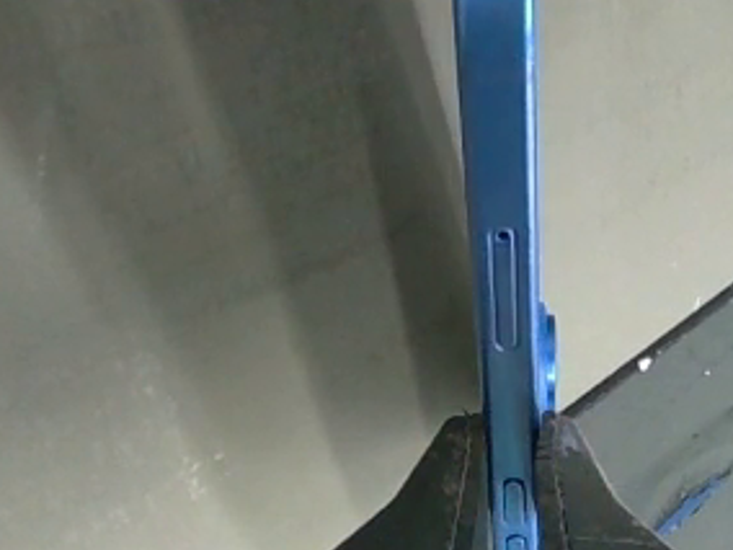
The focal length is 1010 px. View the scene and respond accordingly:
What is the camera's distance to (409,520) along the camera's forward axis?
10.3 cm

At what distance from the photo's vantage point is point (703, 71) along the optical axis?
0.24m

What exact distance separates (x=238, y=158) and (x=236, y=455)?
55 millimetres

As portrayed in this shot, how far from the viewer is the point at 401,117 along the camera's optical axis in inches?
7.34

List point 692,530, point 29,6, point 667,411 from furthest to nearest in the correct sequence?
point 692,530
point 667,411
point 29,6

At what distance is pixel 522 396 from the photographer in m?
0.12

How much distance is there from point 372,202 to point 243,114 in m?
0.03

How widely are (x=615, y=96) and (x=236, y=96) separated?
9.6 centimetres

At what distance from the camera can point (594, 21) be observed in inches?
8.27

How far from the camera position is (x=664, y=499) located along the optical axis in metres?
0.29

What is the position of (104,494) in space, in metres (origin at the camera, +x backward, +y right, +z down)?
(-0.172, -0.043, 0.036)

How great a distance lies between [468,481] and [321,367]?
0.08 m

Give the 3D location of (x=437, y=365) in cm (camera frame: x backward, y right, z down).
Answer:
(-21.3, 1.5, 1.9)

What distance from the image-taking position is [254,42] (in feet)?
0.54

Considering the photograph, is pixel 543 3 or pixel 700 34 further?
pixel 700 34

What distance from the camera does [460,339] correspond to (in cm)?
21.5

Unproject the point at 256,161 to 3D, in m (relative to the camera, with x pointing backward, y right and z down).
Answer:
(-0.171, -0.017, -0.019)

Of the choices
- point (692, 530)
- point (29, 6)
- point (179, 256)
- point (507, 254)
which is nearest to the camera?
point (507, 254)

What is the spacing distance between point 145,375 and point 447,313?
2.61 inches

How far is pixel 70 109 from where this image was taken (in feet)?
0.49

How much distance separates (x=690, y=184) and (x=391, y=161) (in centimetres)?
10.0

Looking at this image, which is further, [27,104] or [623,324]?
[623,324]

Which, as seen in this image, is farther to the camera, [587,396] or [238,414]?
[587,396]
